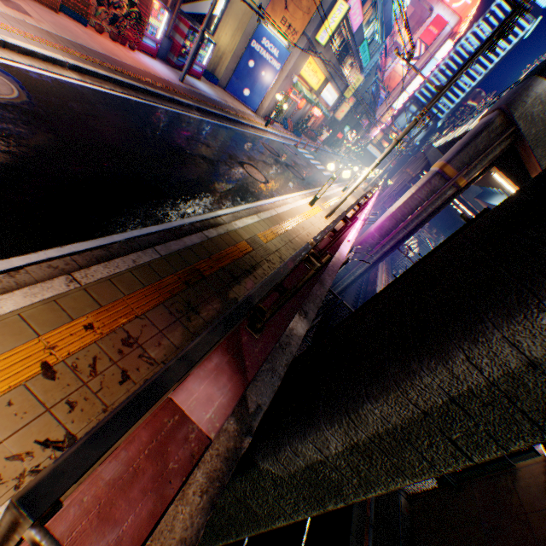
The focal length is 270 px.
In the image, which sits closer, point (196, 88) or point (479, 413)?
point (479, 413)

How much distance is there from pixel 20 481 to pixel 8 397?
0.68m

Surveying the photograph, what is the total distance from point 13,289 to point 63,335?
875 mm

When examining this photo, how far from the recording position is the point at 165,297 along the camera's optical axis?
13.3ft

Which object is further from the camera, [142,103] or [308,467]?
[142,103]

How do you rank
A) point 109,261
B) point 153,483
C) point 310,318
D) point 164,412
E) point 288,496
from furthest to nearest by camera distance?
point 310,318 → point 288,496 → point 109,261 → point 164,412 → point 153,483

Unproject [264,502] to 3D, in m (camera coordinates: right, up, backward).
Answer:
(-0.16, -4.03, -4.78)

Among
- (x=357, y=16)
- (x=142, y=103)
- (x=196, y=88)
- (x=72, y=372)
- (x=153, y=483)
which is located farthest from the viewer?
(x=357, y=16)

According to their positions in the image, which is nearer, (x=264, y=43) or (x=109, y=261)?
(x=109, y=261)

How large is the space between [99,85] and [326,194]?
12.1m

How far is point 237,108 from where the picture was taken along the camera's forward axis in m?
17.9

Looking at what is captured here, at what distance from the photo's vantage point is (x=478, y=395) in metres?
2.80

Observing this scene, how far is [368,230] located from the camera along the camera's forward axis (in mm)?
17000

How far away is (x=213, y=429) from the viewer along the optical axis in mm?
2184

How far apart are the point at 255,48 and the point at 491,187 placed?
23411mm

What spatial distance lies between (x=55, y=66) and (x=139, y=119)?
84.3 inches

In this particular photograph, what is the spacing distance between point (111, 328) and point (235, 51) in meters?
21.1

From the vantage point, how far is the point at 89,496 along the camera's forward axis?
1.53 m

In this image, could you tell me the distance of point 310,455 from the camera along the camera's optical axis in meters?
3.98

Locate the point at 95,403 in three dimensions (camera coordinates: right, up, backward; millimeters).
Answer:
(-1747, -1286, -2682)

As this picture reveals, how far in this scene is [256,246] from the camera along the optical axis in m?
6.88

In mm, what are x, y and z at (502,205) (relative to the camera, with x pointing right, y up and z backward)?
(3579, 1056, -4250)

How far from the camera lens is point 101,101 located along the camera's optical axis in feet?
24.4
